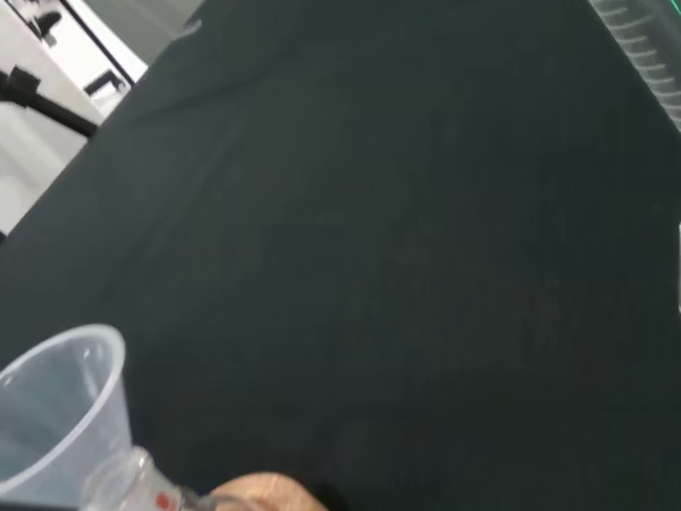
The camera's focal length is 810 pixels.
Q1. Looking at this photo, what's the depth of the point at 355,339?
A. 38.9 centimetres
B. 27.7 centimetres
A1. A.

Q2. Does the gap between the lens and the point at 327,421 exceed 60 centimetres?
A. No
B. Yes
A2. A.

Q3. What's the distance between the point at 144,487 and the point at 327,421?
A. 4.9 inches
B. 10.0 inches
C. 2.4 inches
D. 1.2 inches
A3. A.

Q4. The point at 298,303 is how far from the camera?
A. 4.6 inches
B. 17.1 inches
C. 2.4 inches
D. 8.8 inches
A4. B.

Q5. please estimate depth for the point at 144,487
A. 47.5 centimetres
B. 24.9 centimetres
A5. B.

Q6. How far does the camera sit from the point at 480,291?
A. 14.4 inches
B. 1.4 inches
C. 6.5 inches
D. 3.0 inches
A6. A.

